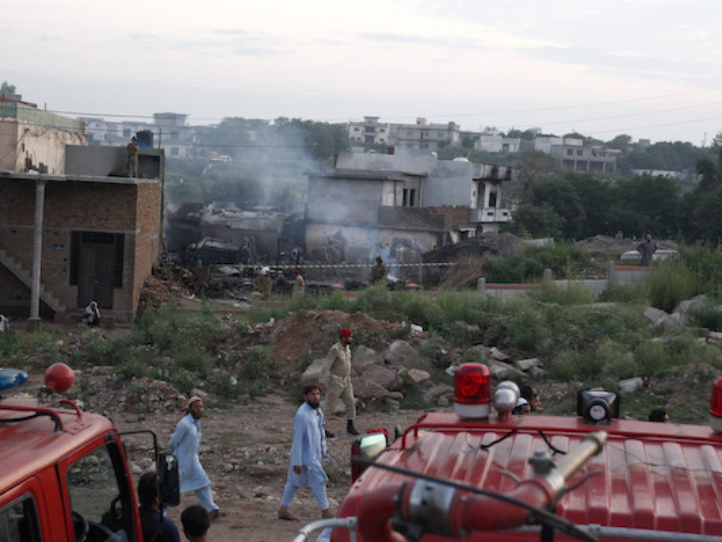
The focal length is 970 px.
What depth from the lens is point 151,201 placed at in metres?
25.4

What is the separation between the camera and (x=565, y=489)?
2.17m

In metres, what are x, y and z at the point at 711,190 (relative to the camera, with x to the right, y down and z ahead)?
(20.28, -4.66, 55.10)

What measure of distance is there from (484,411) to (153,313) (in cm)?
1627

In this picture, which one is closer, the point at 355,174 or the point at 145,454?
the point at 145,454

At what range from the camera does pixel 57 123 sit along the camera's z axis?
34.8 m

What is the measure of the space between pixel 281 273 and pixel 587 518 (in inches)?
1107

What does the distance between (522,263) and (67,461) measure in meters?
24.3

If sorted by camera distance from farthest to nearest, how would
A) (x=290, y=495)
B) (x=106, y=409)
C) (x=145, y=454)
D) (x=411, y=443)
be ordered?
1. (x=106, y=409)
2. (x=145, y=454)
3. (x=290, y=495)
4. (x=411, y=443)

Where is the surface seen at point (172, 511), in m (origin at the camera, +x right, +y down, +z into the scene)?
(-1.87, 2.39, 9.70)

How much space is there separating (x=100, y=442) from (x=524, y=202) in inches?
2205

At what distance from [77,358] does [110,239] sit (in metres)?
6.75

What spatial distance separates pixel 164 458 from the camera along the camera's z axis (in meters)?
5.43

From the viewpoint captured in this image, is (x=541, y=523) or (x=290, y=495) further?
(x=290, y=495)

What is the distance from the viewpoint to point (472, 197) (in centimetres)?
4969

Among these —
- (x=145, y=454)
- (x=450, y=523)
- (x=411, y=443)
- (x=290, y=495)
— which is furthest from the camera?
(x=145, y=454)

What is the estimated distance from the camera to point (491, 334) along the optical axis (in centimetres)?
1739

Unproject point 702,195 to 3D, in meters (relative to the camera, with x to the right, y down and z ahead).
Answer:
(19.31, -4.25, 53.95)

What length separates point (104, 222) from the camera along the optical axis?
23.6 metres

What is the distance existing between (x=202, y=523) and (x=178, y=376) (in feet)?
32.0

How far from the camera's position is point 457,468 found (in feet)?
13.7

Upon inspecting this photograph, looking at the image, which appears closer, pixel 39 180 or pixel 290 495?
pixel 290 495

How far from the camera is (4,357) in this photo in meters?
17.6
